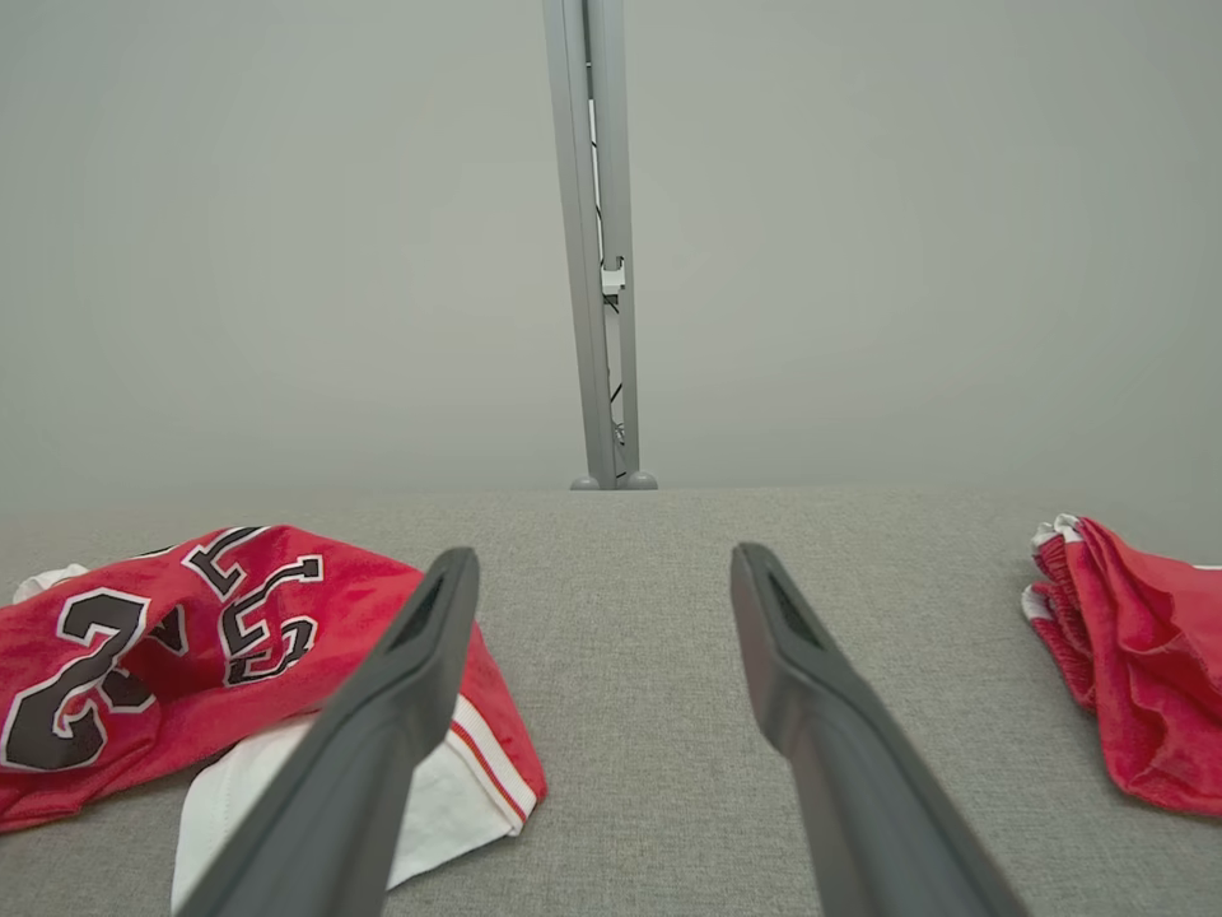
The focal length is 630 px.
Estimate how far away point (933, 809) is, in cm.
6.2
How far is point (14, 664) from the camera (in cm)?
23.9
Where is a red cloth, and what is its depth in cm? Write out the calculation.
Pixel: (68, 696)
Endpoints: (34, 598), (123, 788)
Apparent size = √((123 − 34)² + (788 − 598)²) = 210 px
Real size ≈ 8.7 cm
Depth = focal length × real size / apparent size = 630 × 8.7 / 210 = 26.1 cm
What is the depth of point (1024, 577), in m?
0.362
